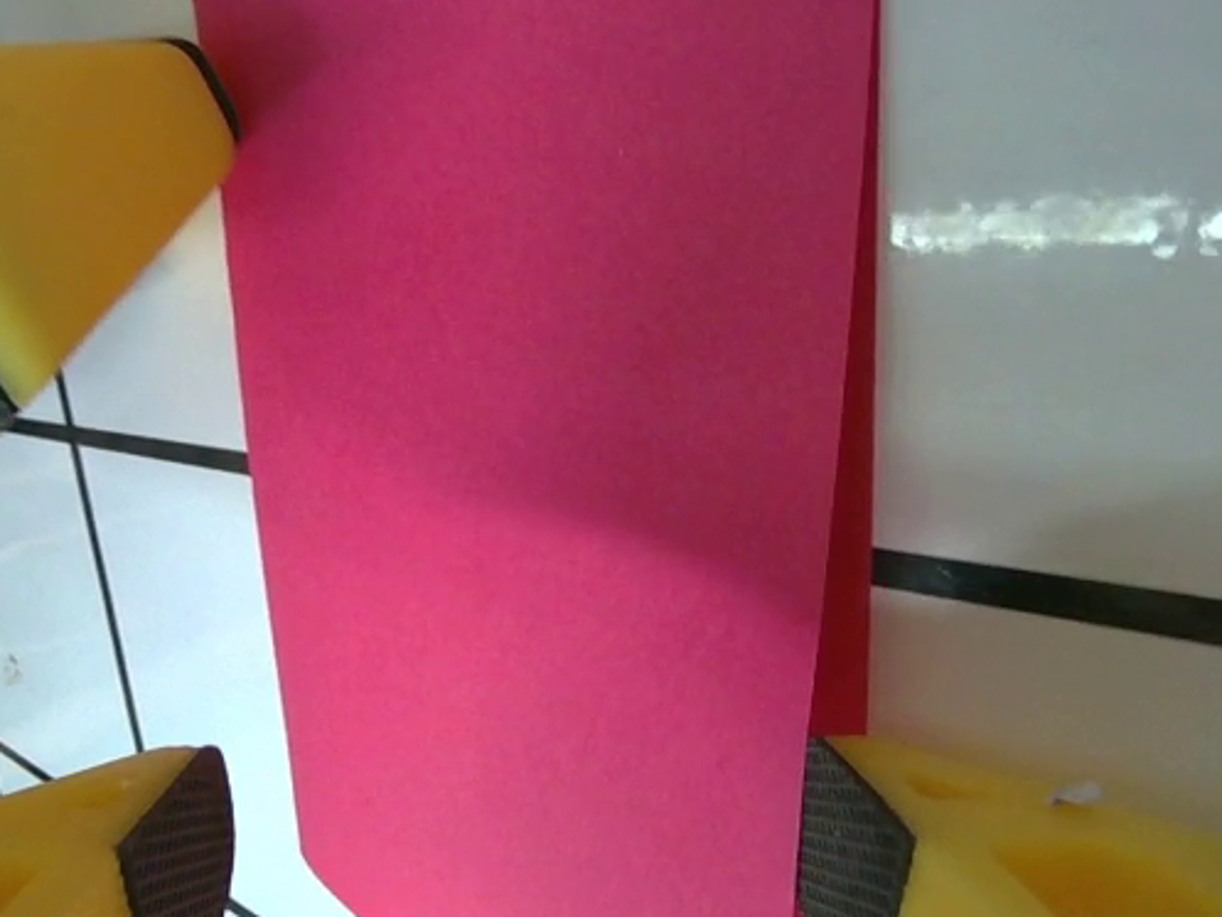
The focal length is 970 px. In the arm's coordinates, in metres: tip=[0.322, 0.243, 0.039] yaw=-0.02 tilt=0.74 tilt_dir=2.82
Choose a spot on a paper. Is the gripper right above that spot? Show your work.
Paper: at (539, 374)
Where the gripper would land: (658, 684)
Error right in the image ≈ -0.016 m
Error up in the image ≈ 0.035 m
Image right, in the arm's axes = (cos(yaw), sin(yaw)) = (cos(-0.02), sin(-0.02)) = (1.000, -0.020)
Image up, in the arm's axes = (-sin(yaw), cos(yaw)) = (0.020, 1.000)
Move = error right * image right + error up * image up = -0.016 * (1.000, -0.020) + 0.035 * (0.020, 1.000) = (-0.015, 0.035) m
Goal = tip + move = (0.322, 0.243) + (-0.015, 0.035) = (0.307, 0.278) m
Length of the move = sqrt((-0.015)^2 + 0.035^2) = 0.038 m
Lined up (within 0.02 m)? 0.038 >= 0.02, so no
